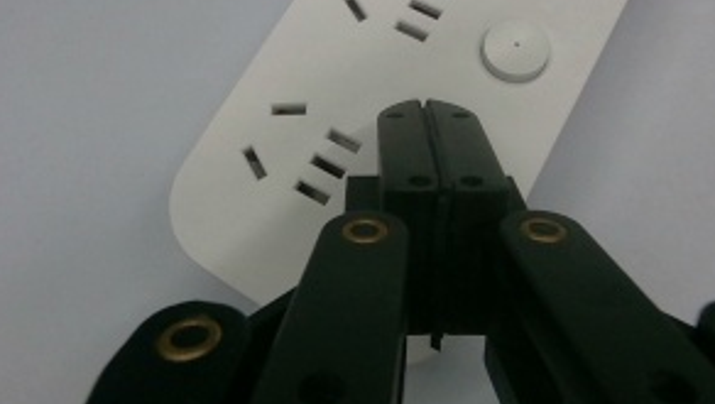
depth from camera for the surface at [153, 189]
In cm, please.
15.0 centimeters from the camera.
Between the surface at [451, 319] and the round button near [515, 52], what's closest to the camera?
Should be the surface at [451, 319].
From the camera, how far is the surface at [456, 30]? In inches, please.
Around 4.5 inches.
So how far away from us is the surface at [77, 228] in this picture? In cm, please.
I'd estimate 15.0 centimeters.
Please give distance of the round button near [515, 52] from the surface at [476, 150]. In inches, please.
Straight line: 1.4 inches.
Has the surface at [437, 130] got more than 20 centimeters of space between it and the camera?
no
